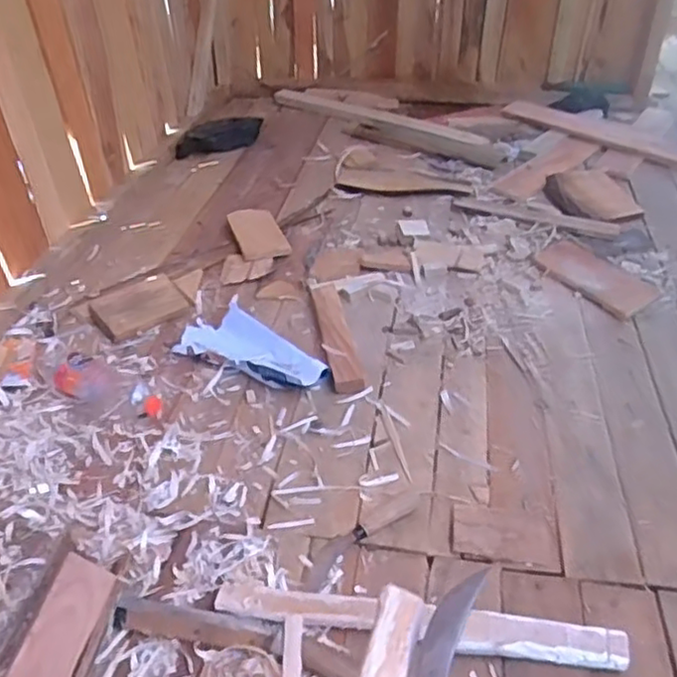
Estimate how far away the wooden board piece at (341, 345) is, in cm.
117.4
